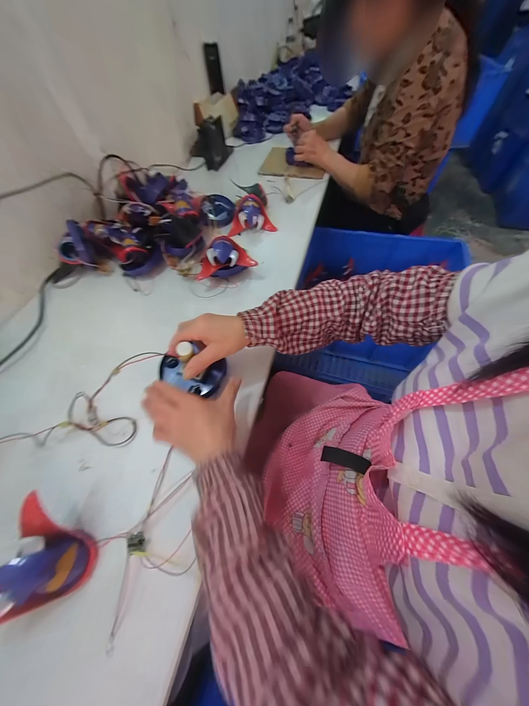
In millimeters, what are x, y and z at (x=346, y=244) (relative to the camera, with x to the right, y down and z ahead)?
(299, -392, 812)

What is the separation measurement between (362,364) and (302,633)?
0.72m

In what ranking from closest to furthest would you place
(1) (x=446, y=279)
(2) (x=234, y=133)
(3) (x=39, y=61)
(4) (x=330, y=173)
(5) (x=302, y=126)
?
1. (1) (x=446, y=279)
2. (3) (x=39, y=61)
3. (4) (x=330, y=173)
4. (5) (x=302, y=126)
5. (2) (x=234, y=133)

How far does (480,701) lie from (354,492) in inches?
7.64

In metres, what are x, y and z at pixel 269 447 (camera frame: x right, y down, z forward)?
(0.017, 0.295, 0.696)

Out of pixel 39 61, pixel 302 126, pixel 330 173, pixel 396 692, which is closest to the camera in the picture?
pixel 396 692

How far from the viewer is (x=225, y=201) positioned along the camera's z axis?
63.9 cm

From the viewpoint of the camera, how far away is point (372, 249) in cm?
82.1

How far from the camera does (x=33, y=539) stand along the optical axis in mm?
248

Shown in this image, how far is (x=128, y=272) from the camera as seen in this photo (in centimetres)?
52.4

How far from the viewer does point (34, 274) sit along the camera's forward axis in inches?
20.55

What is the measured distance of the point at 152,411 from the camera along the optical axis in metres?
0.31

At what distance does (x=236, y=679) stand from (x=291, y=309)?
0.35 m

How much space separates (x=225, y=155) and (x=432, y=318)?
37.73 inches

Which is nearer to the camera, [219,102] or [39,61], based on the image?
[39,61]

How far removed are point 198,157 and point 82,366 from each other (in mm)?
902

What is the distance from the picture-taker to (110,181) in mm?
612

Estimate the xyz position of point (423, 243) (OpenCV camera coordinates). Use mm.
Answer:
(558, -384, 786)

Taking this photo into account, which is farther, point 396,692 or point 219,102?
point 219,102

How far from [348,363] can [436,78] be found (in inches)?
29.17

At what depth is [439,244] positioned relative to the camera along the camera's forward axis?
77.7 cm

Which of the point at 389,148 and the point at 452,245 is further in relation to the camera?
the point at 452,245

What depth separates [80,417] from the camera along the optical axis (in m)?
0.36
